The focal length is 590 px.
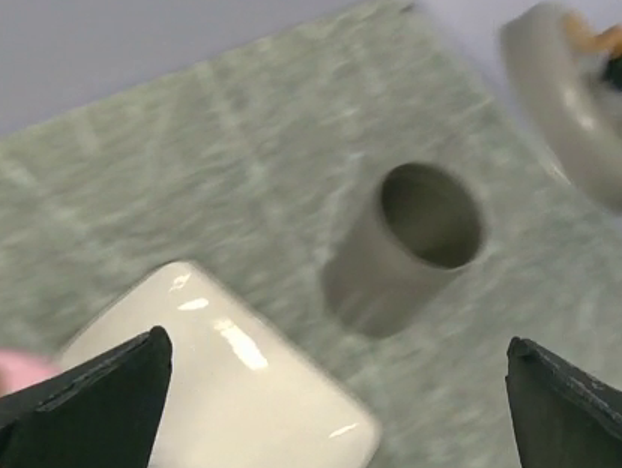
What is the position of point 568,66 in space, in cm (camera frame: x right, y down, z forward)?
(10.7, -7.0, 24.0)

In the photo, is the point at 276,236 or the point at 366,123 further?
the point at 366,123

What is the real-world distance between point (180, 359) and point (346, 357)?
0.521 ft

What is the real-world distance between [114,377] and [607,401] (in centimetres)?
9.3

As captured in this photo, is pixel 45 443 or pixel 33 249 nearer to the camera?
pixel 45 443

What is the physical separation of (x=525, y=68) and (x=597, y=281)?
0.548 metres

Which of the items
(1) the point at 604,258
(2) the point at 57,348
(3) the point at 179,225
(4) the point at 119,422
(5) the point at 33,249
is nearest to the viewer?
(4) the point at 119,422

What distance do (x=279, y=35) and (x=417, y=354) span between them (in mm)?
438

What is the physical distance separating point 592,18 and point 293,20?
0.375m

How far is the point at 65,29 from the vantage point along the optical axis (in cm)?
55.4

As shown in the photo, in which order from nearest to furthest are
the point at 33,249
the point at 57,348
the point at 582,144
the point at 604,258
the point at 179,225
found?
the point at 582,144, the point at 57,348, the point at 33,249, the point at 179,225, the point at 604,258

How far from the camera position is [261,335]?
526 millimetres

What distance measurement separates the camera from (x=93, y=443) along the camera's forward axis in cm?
10.9

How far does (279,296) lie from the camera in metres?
0.582

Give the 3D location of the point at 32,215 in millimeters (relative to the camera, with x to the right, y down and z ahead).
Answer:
(-253, -16, 559)

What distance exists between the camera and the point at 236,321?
52.8 centimetres

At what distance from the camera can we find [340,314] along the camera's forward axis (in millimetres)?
574

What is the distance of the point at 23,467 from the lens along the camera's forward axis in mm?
88

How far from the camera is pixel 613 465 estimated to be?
81 mm

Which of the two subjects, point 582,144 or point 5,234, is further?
point 5,234

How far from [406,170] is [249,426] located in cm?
25.9

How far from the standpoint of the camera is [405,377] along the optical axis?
0.572 metres

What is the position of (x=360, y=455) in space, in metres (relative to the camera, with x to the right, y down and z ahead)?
(0.043, 0.191, 0.493)
